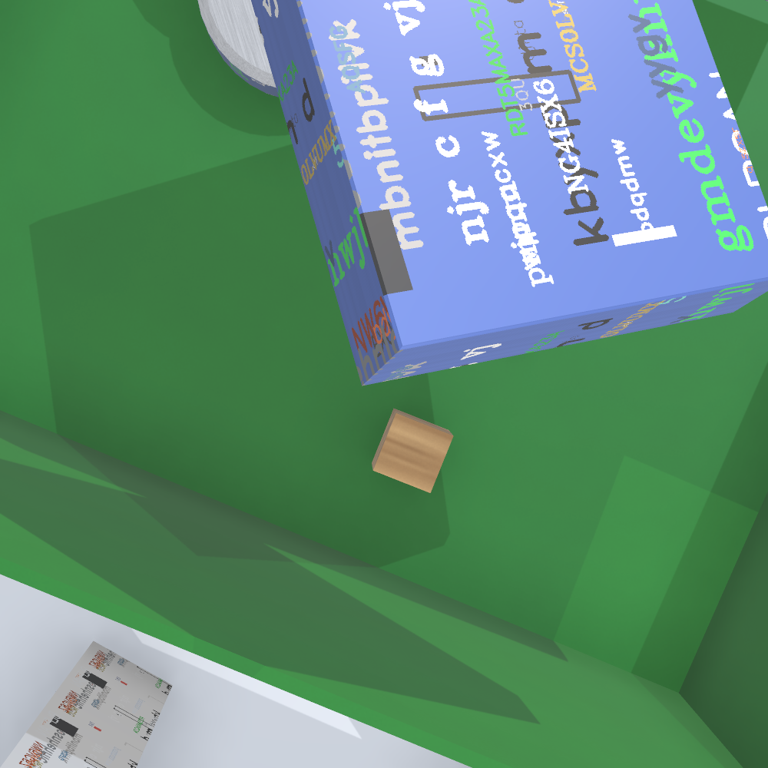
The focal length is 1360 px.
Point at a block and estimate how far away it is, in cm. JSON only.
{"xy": [412, 450], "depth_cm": 56.4}
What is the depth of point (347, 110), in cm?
35.5
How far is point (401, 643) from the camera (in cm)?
46.8
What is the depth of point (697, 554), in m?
0.596
